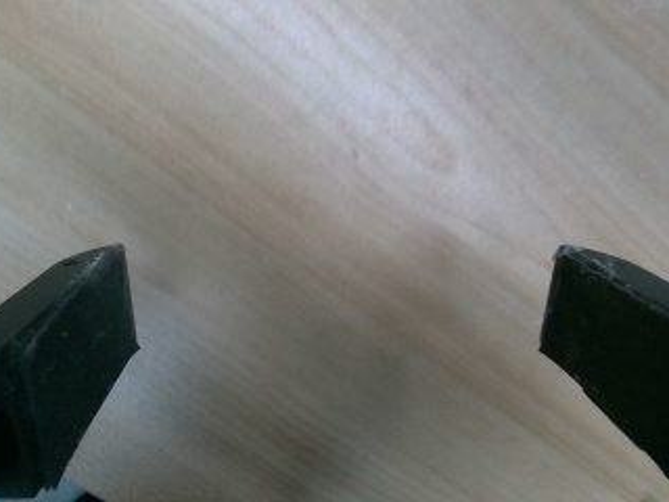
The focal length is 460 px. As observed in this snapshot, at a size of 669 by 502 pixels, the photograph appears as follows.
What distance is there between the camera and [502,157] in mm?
117

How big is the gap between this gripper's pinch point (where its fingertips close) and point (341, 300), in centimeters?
0.7

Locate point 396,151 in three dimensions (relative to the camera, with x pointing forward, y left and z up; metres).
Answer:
(0.113, -0.015, 0.024)

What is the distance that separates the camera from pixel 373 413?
122 millimetres

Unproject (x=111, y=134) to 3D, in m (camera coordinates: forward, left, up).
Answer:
(0.104, 0.052, 0.027)

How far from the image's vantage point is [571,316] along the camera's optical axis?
0.280ft

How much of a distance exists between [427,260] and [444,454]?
0.180 feet

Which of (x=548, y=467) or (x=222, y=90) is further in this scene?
(x=548, y=467)

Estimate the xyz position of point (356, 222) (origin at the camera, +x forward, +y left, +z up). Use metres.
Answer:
(0.114, -0.005, 0.007)

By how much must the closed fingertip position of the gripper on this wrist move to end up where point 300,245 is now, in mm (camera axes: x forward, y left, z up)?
(1, 12, 8)

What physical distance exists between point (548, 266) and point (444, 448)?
57 millimetres

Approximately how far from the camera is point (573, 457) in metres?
0.132

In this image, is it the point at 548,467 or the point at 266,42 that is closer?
the point at 266,42

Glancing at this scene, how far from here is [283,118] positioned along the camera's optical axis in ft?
0.355

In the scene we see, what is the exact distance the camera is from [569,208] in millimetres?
121

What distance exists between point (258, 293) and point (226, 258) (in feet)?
0.039

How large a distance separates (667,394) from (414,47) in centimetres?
8.6

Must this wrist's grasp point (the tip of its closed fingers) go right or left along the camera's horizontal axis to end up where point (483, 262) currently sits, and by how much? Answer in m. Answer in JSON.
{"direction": "right", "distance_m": 0.035}

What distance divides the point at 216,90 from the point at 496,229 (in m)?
0.078

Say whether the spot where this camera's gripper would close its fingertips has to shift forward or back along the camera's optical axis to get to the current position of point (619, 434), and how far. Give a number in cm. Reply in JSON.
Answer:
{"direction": "forward", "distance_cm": 2.0}

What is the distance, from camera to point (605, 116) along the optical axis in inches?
4.67

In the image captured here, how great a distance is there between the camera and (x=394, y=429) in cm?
12.4

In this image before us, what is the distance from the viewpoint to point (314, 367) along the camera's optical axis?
0.118 metres
